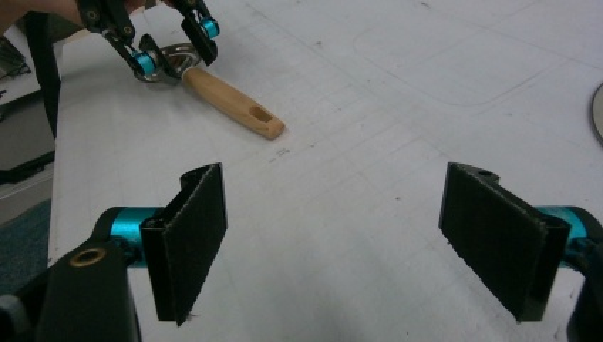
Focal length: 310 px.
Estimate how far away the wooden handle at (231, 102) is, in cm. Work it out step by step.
Actual size ≈ 2.0 cm
Opposite edges: (225, 113), (239, 92)
Size in the image = √((239 − 225)² + (113 − 92)²) = 25 px
Distance = focal length × actual size / size in the image = 310 × 2.0 / 25 = 24.8 cm
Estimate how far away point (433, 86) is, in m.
0.230
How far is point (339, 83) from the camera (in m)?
0.254
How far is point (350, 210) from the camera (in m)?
0.174
